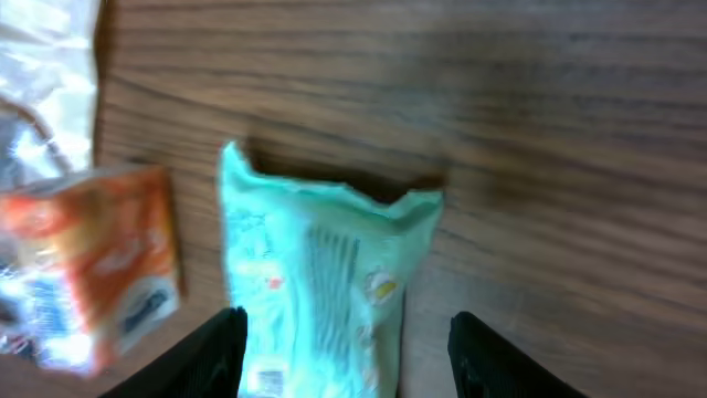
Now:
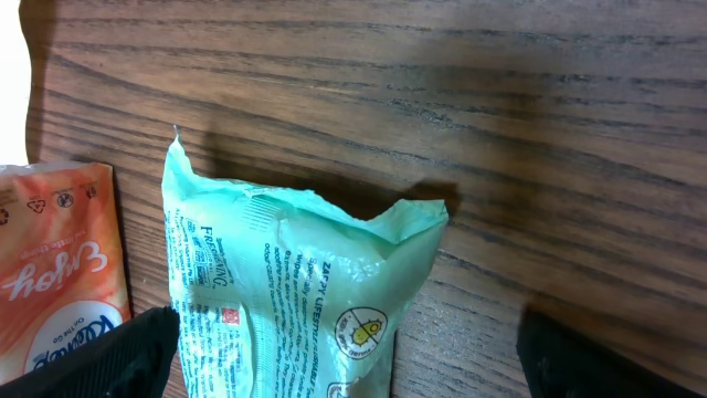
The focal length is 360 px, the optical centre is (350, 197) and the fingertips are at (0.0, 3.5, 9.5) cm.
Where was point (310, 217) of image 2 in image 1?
[341, 207]
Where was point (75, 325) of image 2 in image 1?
[143, 297]
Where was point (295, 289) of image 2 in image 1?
[330, 260]
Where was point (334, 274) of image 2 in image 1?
[361, 248]
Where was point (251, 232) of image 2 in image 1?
[295, 219]
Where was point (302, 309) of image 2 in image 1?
[334, 275]
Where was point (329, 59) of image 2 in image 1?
[348, 79]
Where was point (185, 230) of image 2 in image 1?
[239, 218]
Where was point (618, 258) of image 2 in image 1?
[567, 227]
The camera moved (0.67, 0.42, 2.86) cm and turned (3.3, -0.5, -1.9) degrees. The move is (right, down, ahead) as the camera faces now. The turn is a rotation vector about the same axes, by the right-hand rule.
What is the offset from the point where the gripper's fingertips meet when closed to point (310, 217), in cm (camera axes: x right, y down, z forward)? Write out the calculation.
Match in image 1: (341, 207)
Lens distortion: small
With the camera's turn undone = (341, 207) rotated by (-3.3, 0.5, 1.9) degrees = (343, 228)
Shift in x = 343 − 310 = 33 px
Pixels from centre = 343 − 350 = -7 px
Depth = (focal length × move right − pixels from centre × move ahead) ÷ shift = (360 × 0.67 − (-7) × 2.86) ÷ 33 = (241.2 − (-20.02)) ÷ 33 = 261.22 ÷ 33 = 7.9 cm
Right of the camera = (x − centre x) × depth ÷ focal length = (310 − 350) × 7.9 ÷ 360 = -0.9 cm
Down from the camera = (y − centre y) × depth ÷ focal length = (217 − 197) × 7.9 ÷ 360 = 0.4 cm
Offset = (right, down, depth) − fingertips = (-0.9, 0.4, 7.9) − (0.0, 3.5, 9.5) = (-0.9, -3.1, -1.6) cm
Between the fingers? no
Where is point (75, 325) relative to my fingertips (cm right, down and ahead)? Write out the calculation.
Match in image 1: (143, 297)
Lens distortion: small
With the camera's turn undone = (143, 297) rotated by (-3.3, 0.5, 1.9) degrees = (140, 312)
Shift in x = 140 − 75 = 65 px
Pixels from centre = 140 − 350 = -210 px
Depth = (focal length × move right − pixels from centre × move ahead) ÷ shift = (360 × 0.67 − (-210) × 2.86) ÷ 65 = (241.2 − (-600.6)) ÷ 65 = 841.8 ÷ 65 = 13.0 cm
Right of the camera ≈ -10.1 cm
Down from the camera ≈ 4.7 cm
Offset = (right, down, depth) − fingertips = (-10.1, 4.7, 13.0) − (0.0, 3.5, 9.5) = (-10.1, 1.2, 3.5) cm
Between the fingers? no
